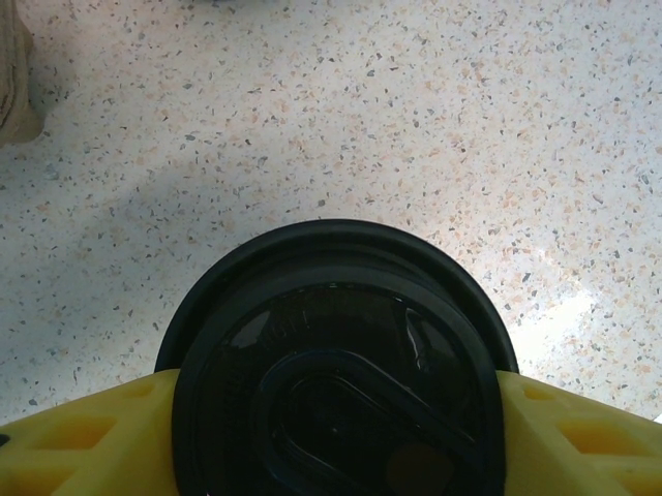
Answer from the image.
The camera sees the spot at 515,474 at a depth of 7.6 centimetres.
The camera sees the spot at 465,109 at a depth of 20.4 centimetres.
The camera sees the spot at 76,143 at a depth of 20.3 centimetres.
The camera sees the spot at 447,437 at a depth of 7.9 centimetres.
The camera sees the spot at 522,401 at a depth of 7.5 centimetres.
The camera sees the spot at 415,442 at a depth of 8.0 centimetres.
